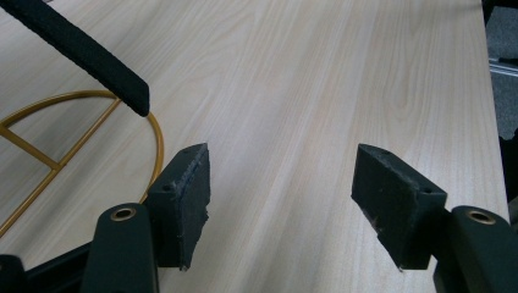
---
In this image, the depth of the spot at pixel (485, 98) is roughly 22.0 centimetres.
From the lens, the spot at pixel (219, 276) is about 15.5 centimetres away.
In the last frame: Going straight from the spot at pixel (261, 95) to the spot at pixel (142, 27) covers 17.1 centimetres.
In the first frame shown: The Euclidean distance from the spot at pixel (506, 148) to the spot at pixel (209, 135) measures 45.2 centimetres.
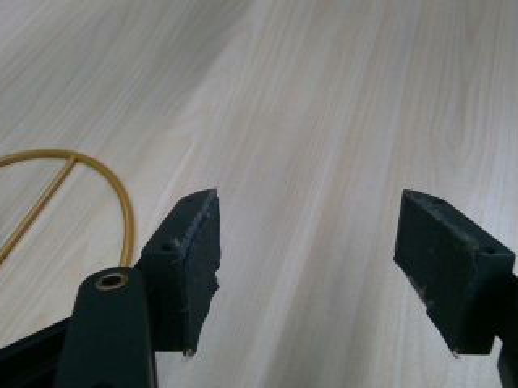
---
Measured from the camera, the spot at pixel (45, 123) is 26.0 centimetres away.
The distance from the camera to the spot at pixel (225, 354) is 16.3 centimetres.
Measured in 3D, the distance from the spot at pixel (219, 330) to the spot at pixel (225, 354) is 1.1 centimetres.
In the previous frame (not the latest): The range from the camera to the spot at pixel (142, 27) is 29.2 centimetres.
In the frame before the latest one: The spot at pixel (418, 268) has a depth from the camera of 7.6 centimetres.
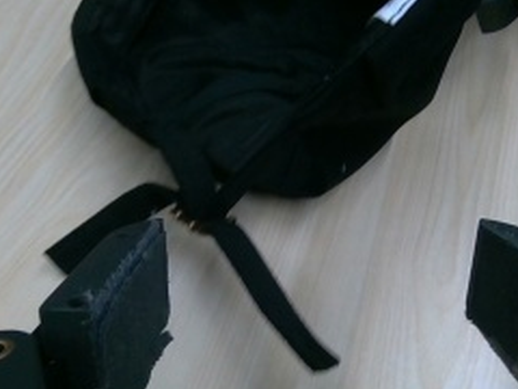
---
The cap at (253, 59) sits 28.3 centimetres from the camera.
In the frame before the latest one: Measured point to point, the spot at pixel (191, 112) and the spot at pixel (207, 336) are 14.9 centimetres apart.
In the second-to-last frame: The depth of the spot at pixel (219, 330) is 16.9 centimetres.
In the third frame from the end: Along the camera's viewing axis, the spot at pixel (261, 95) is 23.0 centimetres out.
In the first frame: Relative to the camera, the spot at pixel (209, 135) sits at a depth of 21.0 centimetres.
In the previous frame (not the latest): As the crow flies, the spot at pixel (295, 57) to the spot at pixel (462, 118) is 12.4 centimetres.
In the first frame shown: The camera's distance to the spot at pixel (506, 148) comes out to 39.6 centimetres.
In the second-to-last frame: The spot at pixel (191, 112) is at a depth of 24.6 centimetres.
